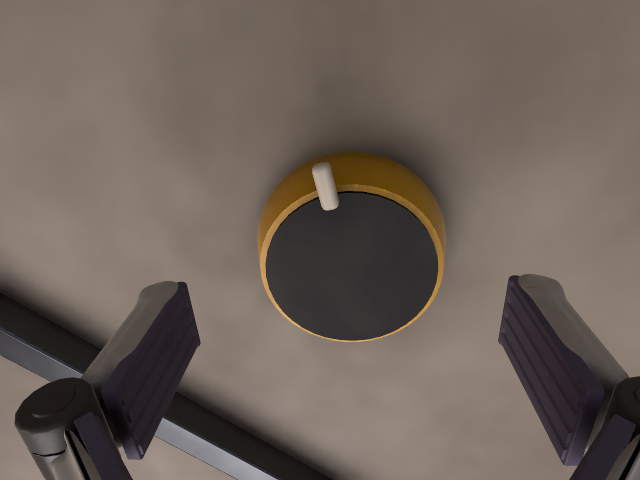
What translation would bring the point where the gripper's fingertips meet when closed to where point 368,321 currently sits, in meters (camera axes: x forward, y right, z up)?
(0.039, 0.012, -0.011)

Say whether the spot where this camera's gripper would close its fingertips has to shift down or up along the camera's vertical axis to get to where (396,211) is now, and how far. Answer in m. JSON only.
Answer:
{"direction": "up", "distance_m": 0.032}

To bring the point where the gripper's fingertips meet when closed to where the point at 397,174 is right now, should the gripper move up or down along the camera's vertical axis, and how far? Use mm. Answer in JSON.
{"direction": "up", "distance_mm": 46}

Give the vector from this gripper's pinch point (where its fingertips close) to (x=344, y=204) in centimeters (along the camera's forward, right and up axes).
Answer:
(1.6, 0.1, 3.4)

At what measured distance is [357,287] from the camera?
0.545 ft

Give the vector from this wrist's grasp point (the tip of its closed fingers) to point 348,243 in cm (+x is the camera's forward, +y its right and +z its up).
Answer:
(2.3, 0.3, 2.1)

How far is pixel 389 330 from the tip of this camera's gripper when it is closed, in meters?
0.05

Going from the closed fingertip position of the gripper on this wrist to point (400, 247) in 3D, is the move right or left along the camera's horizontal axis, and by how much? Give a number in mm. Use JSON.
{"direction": "right", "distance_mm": 22}

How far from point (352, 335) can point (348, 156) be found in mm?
73

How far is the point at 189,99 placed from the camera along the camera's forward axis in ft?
0.53

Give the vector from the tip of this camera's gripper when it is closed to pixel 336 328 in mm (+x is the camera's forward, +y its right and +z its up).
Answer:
(41, -1, -14)

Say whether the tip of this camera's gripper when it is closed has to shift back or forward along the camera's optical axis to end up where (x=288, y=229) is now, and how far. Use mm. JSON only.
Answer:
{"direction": "forward", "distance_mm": 22}

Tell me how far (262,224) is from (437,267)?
70 millimetres

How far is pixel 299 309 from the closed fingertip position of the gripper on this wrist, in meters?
0.04

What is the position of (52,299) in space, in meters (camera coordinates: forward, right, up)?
(0.210, -0.131, -0.029)

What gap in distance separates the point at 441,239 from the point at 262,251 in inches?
2.67

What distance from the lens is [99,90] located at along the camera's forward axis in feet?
0.53

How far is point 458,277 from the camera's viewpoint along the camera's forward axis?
192 millimetres

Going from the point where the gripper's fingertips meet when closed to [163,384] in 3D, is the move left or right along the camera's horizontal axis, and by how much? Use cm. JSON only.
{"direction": "left", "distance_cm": 5.0}

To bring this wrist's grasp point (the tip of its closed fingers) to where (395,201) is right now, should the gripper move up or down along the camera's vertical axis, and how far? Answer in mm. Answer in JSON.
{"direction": "up", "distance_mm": 35}
